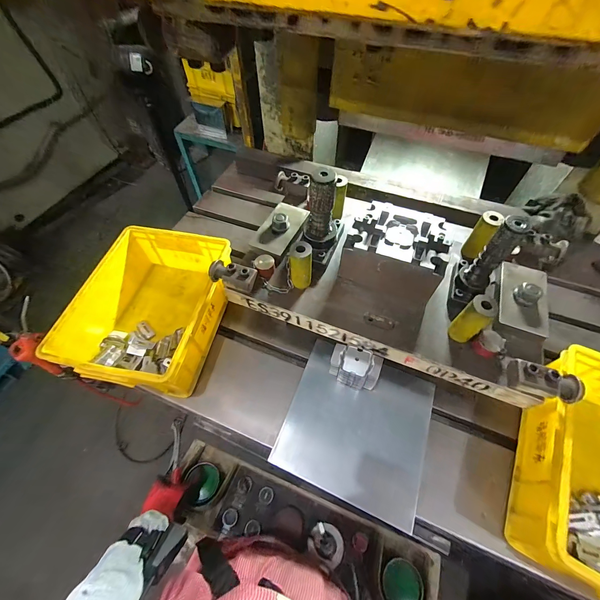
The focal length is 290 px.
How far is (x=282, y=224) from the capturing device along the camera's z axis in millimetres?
634

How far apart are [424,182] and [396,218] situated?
2.470 ft

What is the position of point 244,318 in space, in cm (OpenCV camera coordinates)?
(-13.1, 4.3, 68.6)

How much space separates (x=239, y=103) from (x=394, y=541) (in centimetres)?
140.7

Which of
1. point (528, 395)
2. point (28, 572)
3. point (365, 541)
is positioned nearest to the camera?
point (528, 395)

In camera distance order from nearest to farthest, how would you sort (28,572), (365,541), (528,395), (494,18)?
(494,18) < (528,395) < (365,541) < (28,572)

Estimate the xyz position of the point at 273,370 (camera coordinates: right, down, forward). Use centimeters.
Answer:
(-5.9, 15.8, 65.1)

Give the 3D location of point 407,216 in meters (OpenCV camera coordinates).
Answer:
(0.206, -0.160, 0.558)

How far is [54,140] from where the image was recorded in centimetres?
202.1

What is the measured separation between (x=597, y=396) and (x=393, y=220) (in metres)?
0.535

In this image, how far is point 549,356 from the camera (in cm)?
57.4

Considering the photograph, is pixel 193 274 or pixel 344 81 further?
pixel 193 274

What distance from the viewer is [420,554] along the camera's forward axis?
0.558 metres

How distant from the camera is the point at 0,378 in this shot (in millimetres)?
1627

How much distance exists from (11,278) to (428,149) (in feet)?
9.267

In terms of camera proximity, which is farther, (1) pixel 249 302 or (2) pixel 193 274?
(2) pixel 193 274

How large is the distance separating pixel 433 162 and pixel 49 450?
7.525ft

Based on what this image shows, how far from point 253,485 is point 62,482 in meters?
1.467

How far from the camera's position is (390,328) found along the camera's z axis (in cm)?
54.0

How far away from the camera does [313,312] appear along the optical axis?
55.2cm

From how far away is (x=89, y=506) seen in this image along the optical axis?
1.448 metres

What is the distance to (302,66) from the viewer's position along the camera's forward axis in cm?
27.9

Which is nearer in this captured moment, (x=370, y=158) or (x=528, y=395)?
(x=528, y=395)
